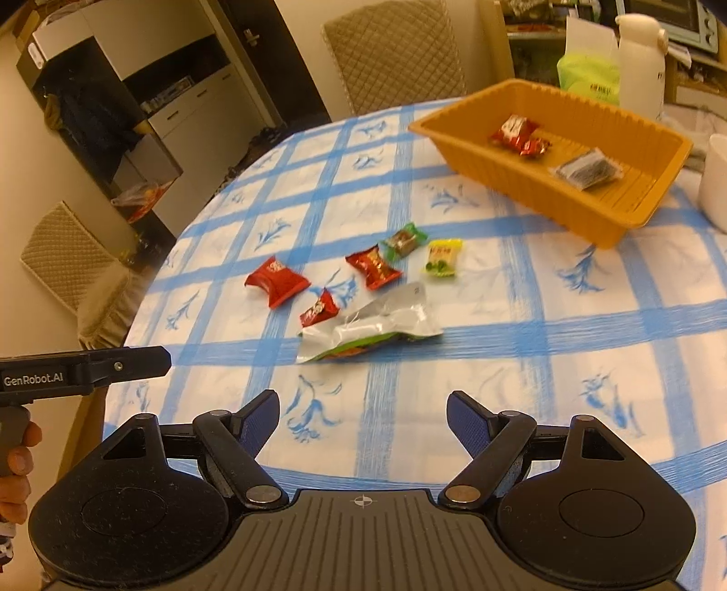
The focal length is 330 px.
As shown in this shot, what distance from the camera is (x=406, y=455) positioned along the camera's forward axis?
0.684 ft

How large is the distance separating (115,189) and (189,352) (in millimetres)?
2211

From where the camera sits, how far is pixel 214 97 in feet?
6.989

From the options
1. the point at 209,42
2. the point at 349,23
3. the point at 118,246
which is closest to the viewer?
the point at 349,23

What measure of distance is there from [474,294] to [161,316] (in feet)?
1.278

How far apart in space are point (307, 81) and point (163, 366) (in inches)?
126.55

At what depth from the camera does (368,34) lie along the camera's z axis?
0.843 metres

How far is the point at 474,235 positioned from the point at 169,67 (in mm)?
2918

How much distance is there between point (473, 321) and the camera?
0.250 m

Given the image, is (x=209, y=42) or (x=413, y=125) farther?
(x=209, y=42)

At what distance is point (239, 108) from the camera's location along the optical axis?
243.0 centimetres

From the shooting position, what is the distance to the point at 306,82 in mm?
2552

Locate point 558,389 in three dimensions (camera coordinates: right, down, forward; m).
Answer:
(0.130, 0.051, 0.196)

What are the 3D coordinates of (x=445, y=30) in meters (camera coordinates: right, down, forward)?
(0.264, -0.912, 0.787)

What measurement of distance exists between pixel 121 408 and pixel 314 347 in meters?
0.287

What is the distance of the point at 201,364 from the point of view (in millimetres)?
324

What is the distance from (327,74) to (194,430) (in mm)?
1484

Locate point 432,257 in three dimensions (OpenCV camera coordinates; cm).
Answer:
(6.0, -4.9, 28.7)

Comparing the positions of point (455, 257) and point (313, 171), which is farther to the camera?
point (313, 171)

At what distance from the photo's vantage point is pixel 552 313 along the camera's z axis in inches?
9.01

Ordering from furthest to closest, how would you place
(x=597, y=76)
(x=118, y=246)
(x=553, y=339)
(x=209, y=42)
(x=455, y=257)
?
(x=209, y=42) → (x=118, y=246) → (x=597, y=76) → (x=455, y=257) → (x=553, y=339)

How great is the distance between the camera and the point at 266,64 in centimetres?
242.3

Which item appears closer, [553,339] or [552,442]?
[552,442]
